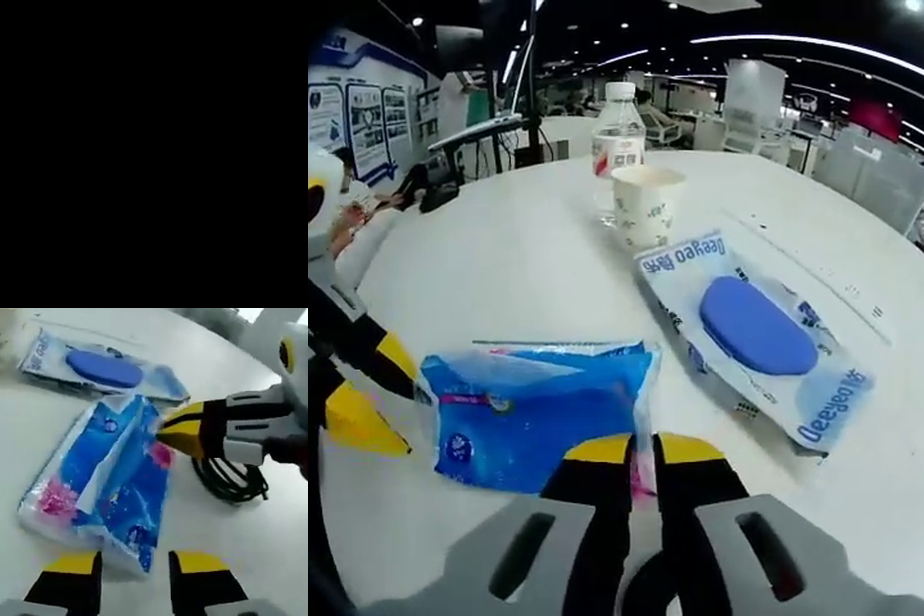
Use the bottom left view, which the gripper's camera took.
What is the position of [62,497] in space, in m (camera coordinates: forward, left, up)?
(0.144, 0.063, -0.025)

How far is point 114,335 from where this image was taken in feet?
1.22

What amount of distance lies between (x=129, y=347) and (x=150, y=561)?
0.35m

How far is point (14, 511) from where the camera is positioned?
13.4 centimetres

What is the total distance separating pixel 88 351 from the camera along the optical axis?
0.915 feet

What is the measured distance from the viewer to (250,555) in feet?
0.67

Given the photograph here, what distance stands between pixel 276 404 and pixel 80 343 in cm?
28.1

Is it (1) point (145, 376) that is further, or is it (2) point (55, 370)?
(1) point (145, 376)

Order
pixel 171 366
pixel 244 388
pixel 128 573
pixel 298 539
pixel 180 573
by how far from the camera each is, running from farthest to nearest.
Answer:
pixel 244 388 > pixel 171 366 > pixel 298 539 > pixel 128 573 > pixel 180 573

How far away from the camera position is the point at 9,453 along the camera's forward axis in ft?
0.51

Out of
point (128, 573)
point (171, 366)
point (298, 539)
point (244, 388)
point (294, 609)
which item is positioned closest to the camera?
point (128, 573)

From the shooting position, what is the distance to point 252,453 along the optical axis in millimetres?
157

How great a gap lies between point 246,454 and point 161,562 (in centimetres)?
10.6

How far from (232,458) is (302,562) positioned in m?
0.21

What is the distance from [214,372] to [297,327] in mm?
378

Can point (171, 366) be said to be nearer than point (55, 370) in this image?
No

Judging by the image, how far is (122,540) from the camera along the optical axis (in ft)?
0.46

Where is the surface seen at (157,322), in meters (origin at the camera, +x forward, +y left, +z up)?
(0.556, -0.014, 0.405)

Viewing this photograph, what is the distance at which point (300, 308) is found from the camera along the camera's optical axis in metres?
1.86

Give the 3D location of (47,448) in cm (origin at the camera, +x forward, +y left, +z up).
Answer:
(17.7, 9.2, 1.0)

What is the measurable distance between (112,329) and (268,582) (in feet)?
1.60

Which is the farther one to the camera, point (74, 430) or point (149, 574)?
point (74, 430)

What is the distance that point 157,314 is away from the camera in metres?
0.62
